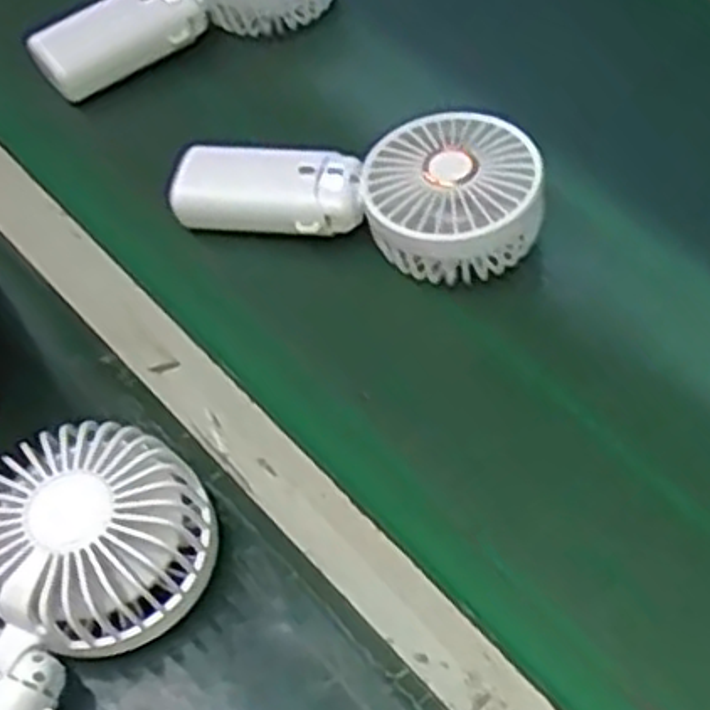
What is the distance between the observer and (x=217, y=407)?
0.479 meters

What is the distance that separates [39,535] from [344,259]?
21.5 centimetres

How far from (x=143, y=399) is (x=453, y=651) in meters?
0.184

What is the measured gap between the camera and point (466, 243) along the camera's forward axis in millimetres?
490

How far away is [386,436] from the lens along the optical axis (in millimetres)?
491

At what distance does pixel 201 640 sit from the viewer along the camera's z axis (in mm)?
400

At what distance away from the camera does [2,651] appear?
0.386 metres

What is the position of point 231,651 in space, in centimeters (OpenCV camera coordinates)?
(-4.8, 11.6, 39.8)

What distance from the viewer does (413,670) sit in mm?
391

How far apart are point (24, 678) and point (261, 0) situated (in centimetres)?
42.0

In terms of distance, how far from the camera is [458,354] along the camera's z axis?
0.497 m

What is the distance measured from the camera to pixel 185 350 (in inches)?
19.60

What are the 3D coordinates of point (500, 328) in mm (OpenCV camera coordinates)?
(72, -12, 501)

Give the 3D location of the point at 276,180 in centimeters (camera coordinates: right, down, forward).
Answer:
(-3.6, -8.4, 53.1)

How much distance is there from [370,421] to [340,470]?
28 mm

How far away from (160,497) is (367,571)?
3.51 inches

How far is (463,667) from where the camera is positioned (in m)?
0.390

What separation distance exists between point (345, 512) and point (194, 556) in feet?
0.224
